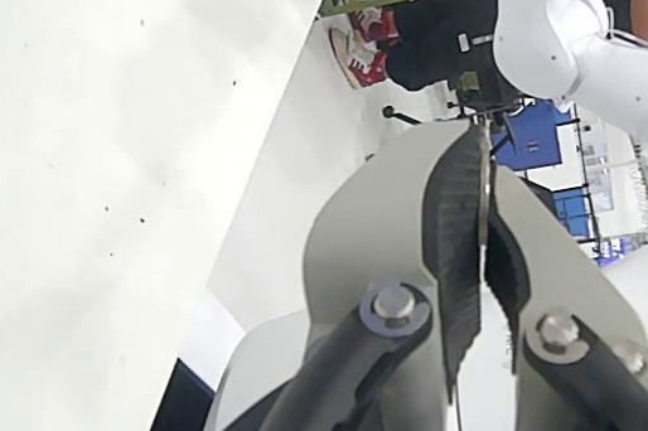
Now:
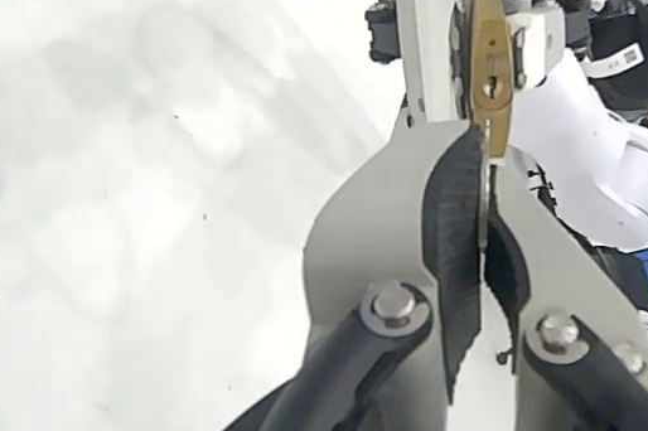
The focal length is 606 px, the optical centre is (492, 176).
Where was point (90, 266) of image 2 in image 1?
[36, 31]
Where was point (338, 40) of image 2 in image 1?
out of view
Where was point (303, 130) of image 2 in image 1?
out of view
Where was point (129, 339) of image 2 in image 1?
[71, 109]
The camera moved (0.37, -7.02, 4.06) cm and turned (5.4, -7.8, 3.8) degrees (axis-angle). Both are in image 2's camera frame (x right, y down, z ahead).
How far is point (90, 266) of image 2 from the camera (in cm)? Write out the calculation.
Match in image 1: (36, 31)
Lens distortion: too large to triangulate
Estimated depth ≈ 27.5 cm
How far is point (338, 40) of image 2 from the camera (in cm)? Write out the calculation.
Match in image 1: out of view, so can't triangulate
Estimated depth ≈ 58.4 cm
